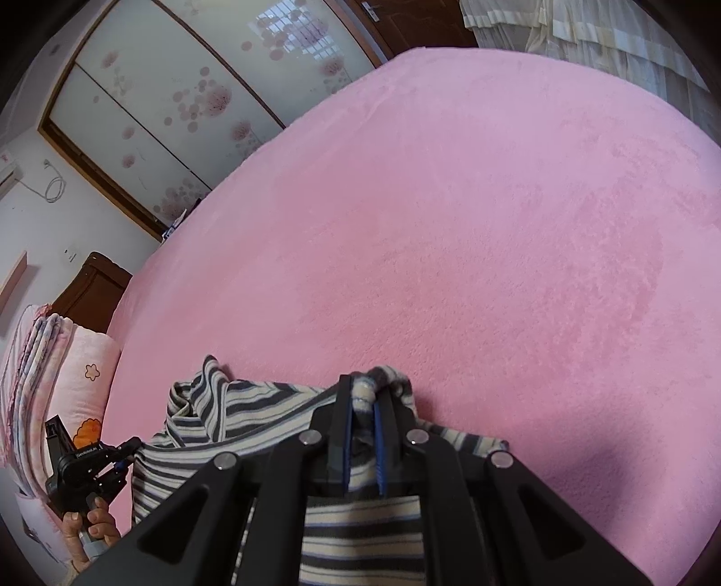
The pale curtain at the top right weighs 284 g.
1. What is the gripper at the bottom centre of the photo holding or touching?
a striped garment
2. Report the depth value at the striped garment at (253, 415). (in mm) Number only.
178
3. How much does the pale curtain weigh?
The pale curtain weighs 284 g.
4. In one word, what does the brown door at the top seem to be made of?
wood
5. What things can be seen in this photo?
There is a striped garment on a pink-covered bed, two grippers, a hand, folded bedding, sliding doors with a flower pattern, a brown door and a pale sheer curtain.
